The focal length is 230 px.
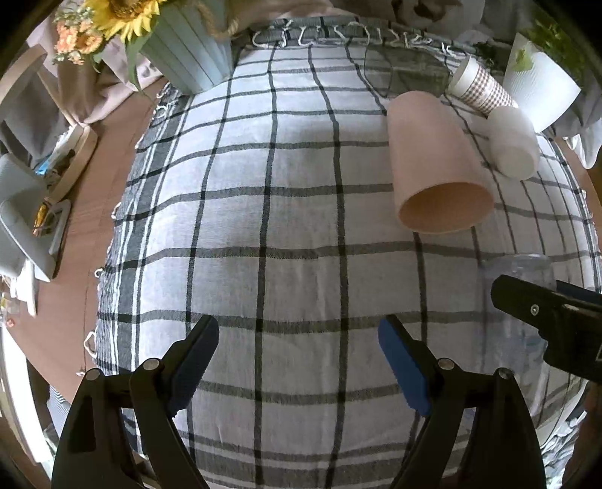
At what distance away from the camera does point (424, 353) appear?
0.074 meters

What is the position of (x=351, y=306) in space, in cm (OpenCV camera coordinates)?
(3.7, 3.6, 15.6)

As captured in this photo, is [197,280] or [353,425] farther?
[197,280]

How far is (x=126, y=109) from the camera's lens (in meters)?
0.305

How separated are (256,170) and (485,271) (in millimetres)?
221

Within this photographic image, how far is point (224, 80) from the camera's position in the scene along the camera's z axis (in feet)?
0.855

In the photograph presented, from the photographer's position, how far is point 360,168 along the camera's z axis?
0.613 feet

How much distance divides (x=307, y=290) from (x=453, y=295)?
0.376ft

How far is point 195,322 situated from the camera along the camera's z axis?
164mm

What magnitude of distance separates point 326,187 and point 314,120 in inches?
3.41

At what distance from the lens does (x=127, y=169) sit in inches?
9.22

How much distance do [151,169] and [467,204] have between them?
0.317 m

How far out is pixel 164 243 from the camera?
0.612 ft

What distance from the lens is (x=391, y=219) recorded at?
0.560 ft

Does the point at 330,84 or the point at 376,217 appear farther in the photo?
the point at 330,84

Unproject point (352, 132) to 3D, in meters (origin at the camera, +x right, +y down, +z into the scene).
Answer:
(0.053, -0.121, 0.201)

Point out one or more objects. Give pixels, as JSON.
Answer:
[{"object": "sunflower vase", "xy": [187, 49]}]

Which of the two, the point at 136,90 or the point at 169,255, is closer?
the point at 169,255
